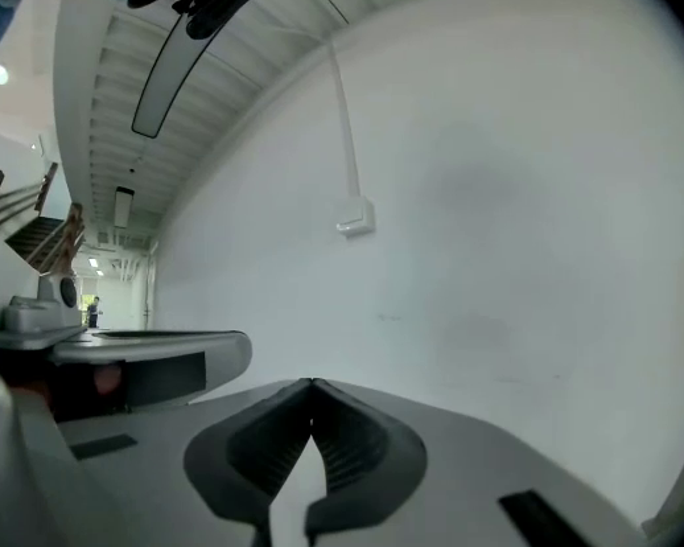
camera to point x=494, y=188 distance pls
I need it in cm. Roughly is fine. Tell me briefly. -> About 37 centimeters from the camera.
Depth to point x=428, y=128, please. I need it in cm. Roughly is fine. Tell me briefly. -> 46 centimeters.
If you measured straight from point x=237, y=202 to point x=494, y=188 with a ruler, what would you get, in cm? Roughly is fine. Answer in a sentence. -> The distance is about 105 centimeters.
